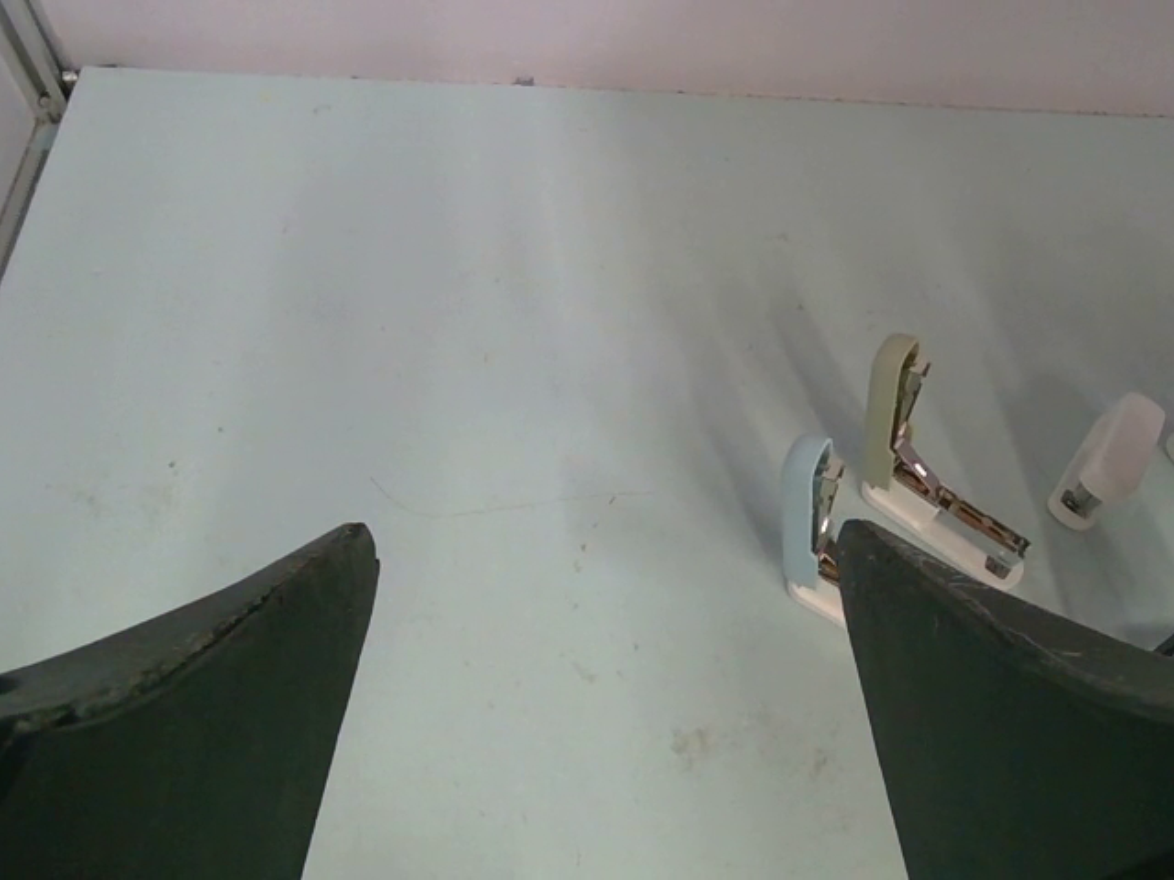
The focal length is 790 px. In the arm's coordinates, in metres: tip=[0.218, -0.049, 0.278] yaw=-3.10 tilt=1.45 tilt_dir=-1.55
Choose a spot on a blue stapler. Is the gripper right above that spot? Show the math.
Blue stapler: pixel (806, 503)
Where the gripper would land: (543, 780)
Offset right in the image ≈ 0.118 m
Offset up in the image ≈ 0.112 m
Image right, in the arm's axes = (cos(yaw), sin(yaw)) = (cos(-3.10), sin(-3.10)) = (-0.999, -0.042)
Image up, in the arm's axes = (-sin(yaw), cos(yaw)) = (0.042, -0.999)
Move = offset right × image right + offset up × image up = 0.118 × (-0.999, -0.042) + 0.112 × (0.042, -0.999) = (-0.113, -0.117) m
Goal = tip + move = (0.218, -0.049) + (-0.113, -0.117) = (0.105, -0.166) m
Length of the move = √((-0.113)² + (-0.117)²) = 0.163 m
Lined up (within 0.02 m)? 0.163 ≥ 0.02, so no
